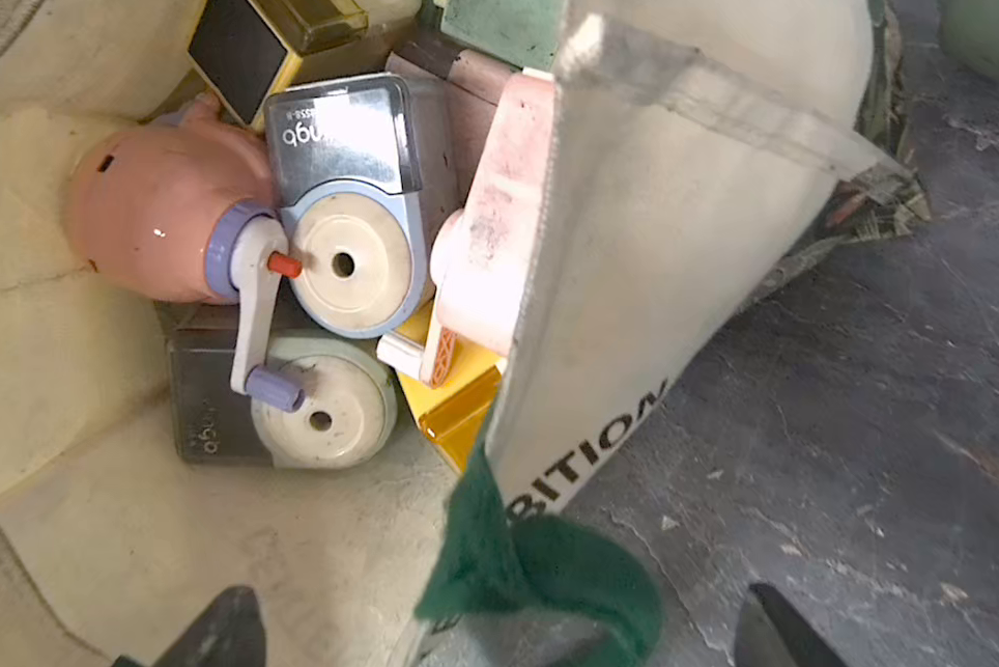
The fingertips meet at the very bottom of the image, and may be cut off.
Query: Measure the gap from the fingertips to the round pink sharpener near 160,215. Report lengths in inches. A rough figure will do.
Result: 8 inches
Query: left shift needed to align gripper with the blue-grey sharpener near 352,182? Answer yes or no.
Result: yes
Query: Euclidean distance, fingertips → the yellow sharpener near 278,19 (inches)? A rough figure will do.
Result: 9 inches
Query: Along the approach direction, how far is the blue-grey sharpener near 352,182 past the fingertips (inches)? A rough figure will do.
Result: 6 inches
